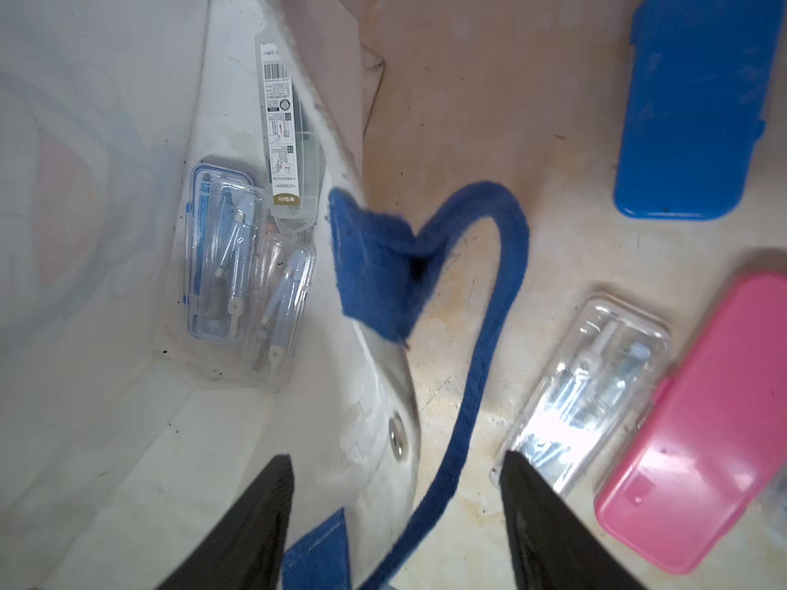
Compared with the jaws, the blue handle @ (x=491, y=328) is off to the right.
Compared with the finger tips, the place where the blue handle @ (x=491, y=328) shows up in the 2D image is higher.
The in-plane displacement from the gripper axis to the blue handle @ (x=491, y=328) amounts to 0.07 m right and 0.04 m down.
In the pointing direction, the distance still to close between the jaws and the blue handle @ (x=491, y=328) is 0.13 m.
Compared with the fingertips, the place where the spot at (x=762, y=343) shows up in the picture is higher.
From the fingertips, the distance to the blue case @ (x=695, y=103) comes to 0.21 m.
